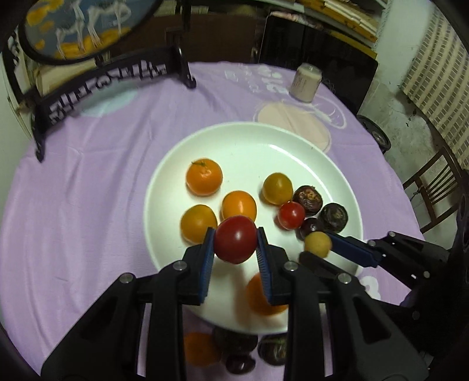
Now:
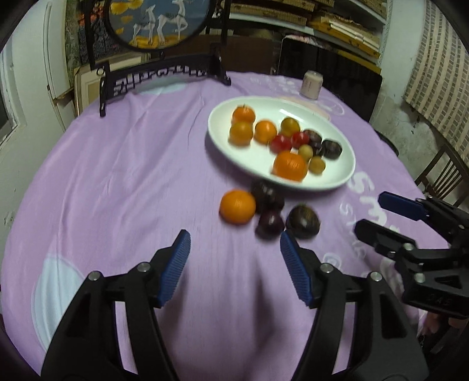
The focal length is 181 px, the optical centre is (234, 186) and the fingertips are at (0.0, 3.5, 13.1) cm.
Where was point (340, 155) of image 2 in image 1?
[344, 227]
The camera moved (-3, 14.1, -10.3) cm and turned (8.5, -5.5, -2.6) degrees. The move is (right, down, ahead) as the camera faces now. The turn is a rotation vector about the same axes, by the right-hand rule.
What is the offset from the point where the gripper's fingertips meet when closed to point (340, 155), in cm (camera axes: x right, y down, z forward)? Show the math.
Match in image 1: (344, 227)
Lens distortion: too large to triangulate
Depth ≈ 28.2 cm
Right of the camera ≈ 19.1 cm
Down from the camera ≈ -5.5 cm
Offset = (right, down, depth) - fingertips = (19.1, -5.5, 28.2) - (0.0, 3.5, 13.1) = (19.1, -9.0, 15.1) cm
Would the fingertips close on that exact spot? no
